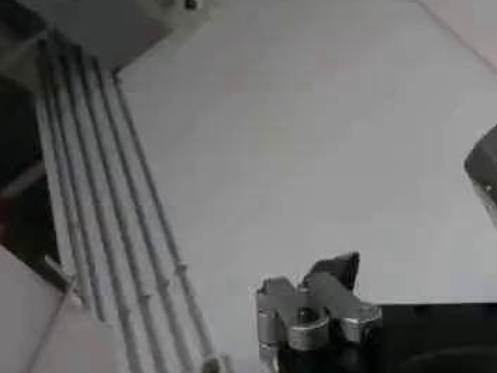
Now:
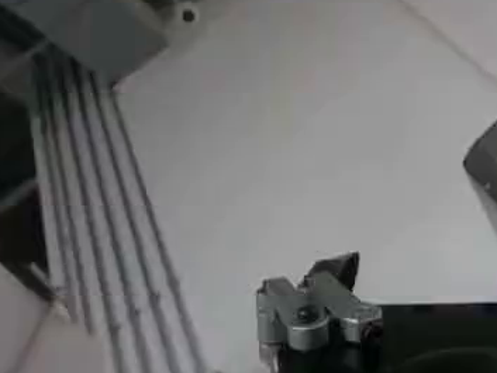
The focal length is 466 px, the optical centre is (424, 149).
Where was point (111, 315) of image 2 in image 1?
[121, 301]
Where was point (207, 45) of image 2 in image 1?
[210, 33]
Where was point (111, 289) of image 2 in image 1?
[120, 275]
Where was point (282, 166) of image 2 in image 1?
[286, 156]
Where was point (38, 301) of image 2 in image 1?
[53, 291]
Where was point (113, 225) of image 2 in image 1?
[120, 213]
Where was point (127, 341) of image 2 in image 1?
[137, 326]
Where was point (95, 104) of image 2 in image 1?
[99, 92]
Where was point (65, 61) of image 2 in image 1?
[68, 48]
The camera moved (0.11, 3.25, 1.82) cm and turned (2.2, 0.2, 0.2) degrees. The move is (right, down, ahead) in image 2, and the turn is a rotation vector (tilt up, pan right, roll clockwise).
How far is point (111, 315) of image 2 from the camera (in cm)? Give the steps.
Same point in image 1: (121, 301)
Lens distortion: small
With the camera's turn undone = (121, 301) rotated by (-2.2, -0.2, -0.2) degrees = (115, 323)
Disparity in y = 323 − 315 = 8 px, too small to triangulate
Depth by eye ≈ 175.7 cm
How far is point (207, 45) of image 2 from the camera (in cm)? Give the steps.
Same point in image 1: (210, 33)
Lens distortion: small
With the camera's turn undone = (210, 33) rotated by (-2.2, -0.2, -0.2) degrees = (210, 52)
Disparity in y = 52 − 45 = 7 px, too small to triangulate
Depth by eye ≈ 246.3 cm
